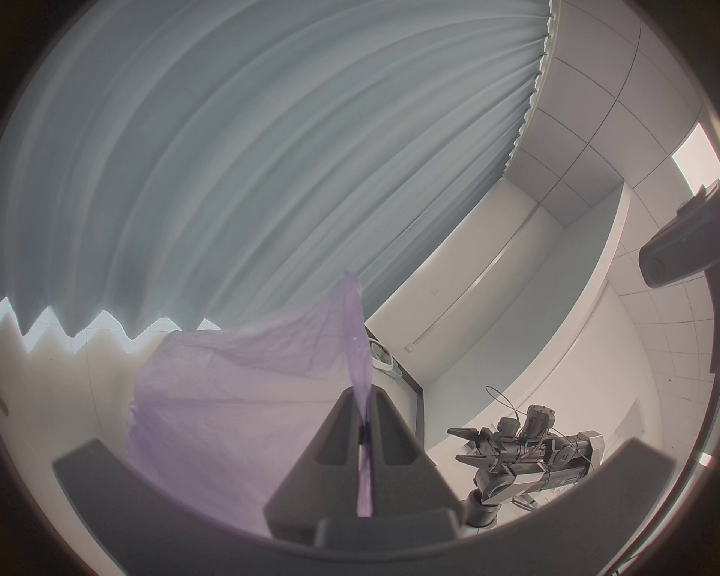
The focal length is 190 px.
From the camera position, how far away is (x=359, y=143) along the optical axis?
487 mm

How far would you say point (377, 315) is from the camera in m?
2.21

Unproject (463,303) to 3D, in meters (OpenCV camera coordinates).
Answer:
(1.129, 0.162, 1.962)

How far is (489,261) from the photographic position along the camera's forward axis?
1901mm

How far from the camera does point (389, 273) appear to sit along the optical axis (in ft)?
5.23

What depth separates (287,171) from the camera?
0.45 meters

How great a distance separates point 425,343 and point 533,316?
1.12 m

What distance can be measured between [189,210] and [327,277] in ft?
2.33

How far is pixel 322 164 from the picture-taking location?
47.0cm

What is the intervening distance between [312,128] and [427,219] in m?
1.04

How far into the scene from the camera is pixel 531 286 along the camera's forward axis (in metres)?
1.65

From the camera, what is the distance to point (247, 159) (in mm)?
374

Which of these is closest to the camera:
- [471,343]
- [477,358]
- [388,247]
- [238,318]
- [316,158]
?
[316,158]

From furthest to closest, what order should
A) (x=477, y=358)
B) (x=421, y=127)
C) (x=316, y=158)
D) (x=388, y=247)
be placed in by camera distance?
(x=477, y=358) > (x=388, y=247) > (x=421, y=127) > (x=316, y=158)

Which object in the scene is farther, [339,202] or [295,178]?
[339,202]

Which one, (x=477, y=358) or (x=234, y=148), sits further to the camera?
(x=477, y=358)

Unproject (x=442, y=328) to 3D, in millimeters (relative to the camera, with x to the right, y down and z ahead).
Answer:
(905, 443, 2009)

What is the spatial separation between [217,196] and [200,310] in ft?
1.24

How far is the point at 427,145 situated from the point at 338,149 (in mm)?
459

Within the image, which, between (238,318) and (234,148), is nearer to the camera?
(234,148)

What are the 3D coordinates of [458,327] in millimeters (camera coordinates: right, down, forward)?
(1074, 423, 1956)

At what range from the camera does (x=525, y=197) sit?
1.79 metres

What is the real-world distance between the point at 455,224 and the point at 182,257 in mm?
2244
